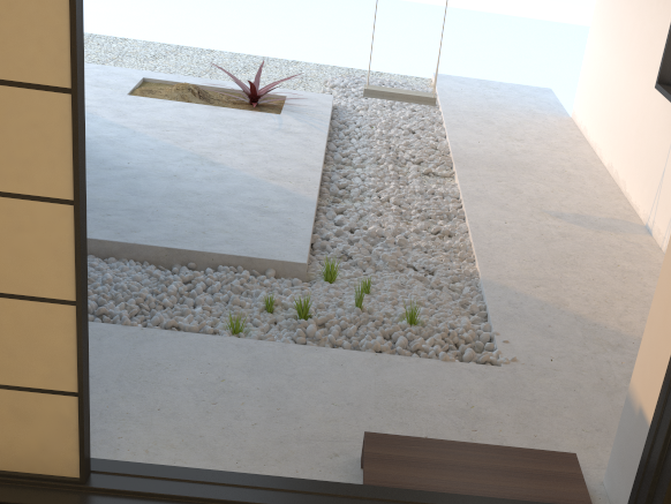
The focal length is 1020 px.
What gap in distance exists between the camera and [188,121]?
6.63 m

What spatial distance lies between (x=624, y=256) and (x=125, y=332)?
277 centimetres

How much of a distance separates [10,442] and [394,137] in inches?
189

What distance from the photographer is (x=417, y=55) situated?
45.4 feet

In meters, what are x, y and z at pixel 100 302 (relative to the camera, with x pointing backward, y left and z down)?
(-4.17, 0.94, 0.21)

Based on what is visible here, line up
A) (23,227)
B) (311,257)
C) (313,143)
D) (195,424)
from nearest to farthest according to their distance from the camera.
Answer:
1. (23,227)
2. (195,424)
3. (311,257)
4. (313,143)

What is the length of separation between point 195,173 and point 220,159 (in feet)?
1.06

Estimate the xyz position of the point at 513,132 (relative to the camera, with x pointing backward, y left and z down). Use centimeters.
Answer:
(-766, -132, -88)

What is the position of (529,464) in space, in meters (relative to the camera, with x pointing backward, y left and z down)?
(-3.16, -0.62, 0.67)

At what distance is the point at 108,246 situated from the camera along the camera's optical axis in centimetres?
466

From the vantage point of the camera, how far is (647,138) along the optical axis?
6143 millimetres

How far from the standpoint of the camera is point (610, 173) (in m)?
6.88

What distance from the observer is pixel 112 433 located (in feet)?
10.8

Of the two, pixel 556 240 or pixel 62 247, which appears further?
pixel 556 240

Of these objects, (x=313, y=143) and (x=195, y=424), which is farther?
(x=313, y=143)

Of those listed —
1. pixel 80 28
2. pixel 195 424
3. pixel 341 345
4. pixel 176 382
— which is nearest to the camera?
pixel 80 28

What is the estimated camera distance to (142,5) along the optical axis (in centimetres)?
1477

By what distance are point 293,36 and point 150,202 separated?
363 inches

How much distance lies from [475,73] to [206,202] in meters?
8.58

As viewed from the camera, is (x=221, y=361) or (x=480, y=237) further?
(x=480, y=237)

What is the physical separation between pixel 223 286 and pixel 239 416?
114 cm

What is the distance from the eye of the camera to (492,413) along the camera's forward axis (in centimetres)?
365

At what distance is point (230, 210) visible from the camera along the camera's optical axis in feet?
17.0
